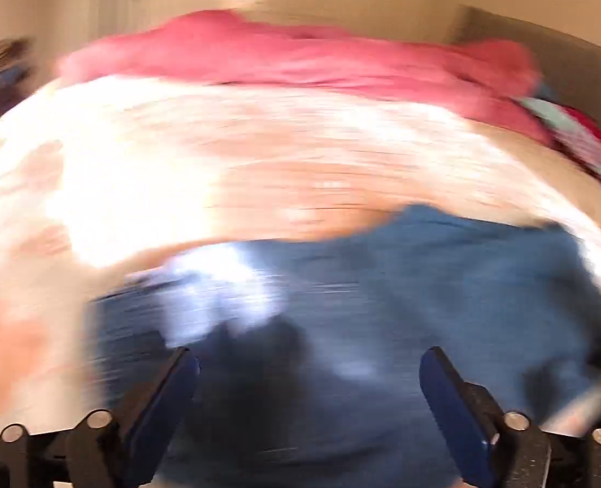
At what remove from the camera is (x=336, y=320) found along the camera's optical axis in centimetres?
19.5

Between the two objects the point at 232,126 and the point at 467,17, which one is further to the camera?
the point at 467,17

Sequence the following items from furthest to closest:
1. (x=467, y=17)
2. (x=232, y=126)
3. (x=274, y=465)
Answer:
(x=467, y=17)
(x=232, y=126)
(x=274, y=465)

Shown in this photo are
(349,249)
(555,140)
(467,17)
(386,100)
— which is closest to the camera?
(349,249)

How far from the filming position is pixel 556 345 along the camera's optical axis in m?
0.204

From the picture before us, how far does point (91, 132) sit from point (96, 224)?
10.19 inches

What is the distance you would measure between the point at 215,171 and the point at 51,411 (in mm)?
281

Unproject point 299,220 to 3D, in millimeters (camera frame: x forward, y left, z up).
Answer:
(298, 1, 21)

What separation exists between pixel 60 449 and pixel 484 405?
11.0cm

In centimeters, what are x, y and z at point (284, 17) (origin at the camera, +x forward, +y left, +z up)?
(230.6, 14.2, 187.2)

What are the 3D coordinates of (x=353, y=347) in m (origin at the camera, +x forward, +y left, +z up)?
(0.183, -0.030, -0.059)

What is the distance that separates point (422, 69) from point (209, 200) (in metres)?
0.927

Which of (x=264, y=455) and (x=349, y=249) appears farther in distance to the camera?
(x=349, y=249)

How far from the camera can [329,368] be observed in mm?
166

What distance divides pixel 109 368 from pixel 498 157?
0.704 metres

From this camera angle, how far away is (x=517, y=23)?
139.0cm

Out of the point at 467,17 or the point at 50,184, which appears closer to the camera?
the point at 50,184

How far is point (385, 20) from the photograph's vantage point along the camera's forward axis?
8.030 feet

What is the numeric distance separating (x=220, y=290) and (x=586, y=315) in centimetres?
33.4

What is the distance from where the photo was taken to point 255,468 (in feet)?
0.389

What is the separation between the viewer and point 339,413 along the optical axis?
0.144 metres

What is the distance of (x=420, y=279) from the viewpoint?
0.238 metres

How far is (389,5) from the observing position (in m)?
2.344
